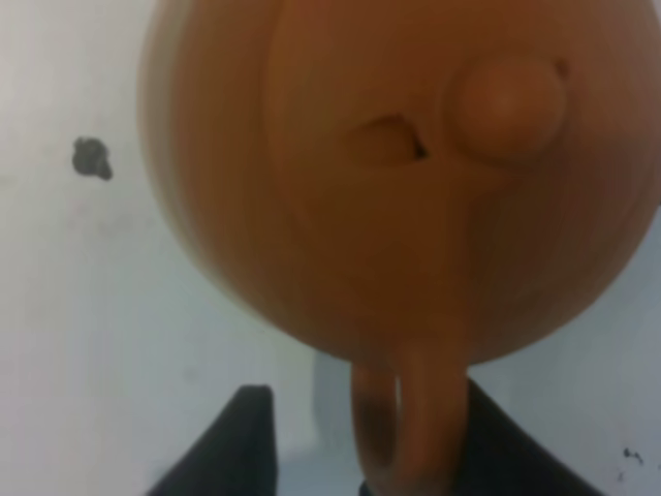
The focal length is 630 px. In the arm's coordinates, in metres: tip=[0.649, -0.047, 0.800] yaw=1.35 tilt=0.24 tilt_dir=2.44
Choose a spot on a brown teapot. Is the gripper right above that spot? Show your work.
Brown teapot: pixel (360, 175)
Spot straight below the gripper: (345, 406)
Gap right in the image ≈ -0.004 m
Gap up in the image ≈ 0.045 m
Image right, in the arm's axes = (cos(yaw), sin(yaw)) = (cos(1.35), sin(1.35)) = (0.219, 0.976)
Image up, in the arm's axes = (-sin(yaw), cos(yaw)) = (-0.976, 0.219)
Move = gap right × image right + gap up × image up = -0.004 × (0.219, 0.976) + 0.045 × (-0.976, 0.219) = (-0.045, 0.006) m
Target = tip + move = (0.649, -0.047) + (-0.045, 0.006) = (0.604, -0.041) m
Length of the move = √((-0.045)² + 0.006²) = 0.045 m
Lined up (within 0.02 m)? 0.045 ≥ 0.02, so no
